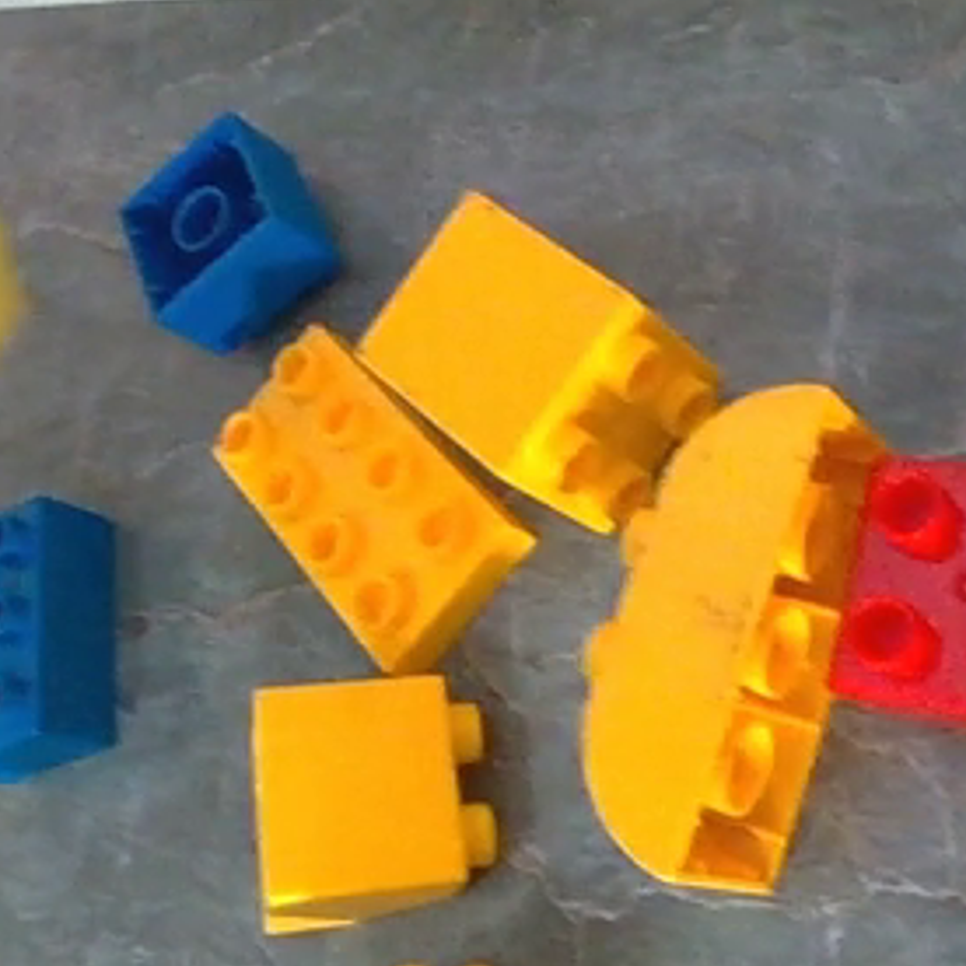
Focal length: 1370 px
Is the blue brick at (x=225, y=232) under 2 centimetres wide?
No
In which horizontal direction must the blue brick at (x=225, y=232) be translated to be centred in the frame?
right
